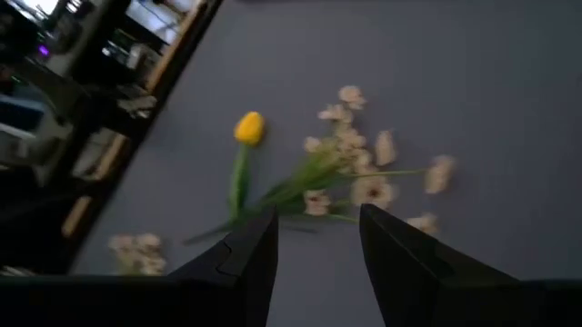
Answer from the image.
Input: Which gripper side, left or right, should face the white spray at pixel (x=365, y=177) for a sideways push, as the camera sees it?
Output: right
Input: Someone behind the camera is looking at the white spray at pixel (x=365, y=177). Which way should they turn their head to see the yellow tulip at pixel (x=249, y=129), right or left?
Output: left
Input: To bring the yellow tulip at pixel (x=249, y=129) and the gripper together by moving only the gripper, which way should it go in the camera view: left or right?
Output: left
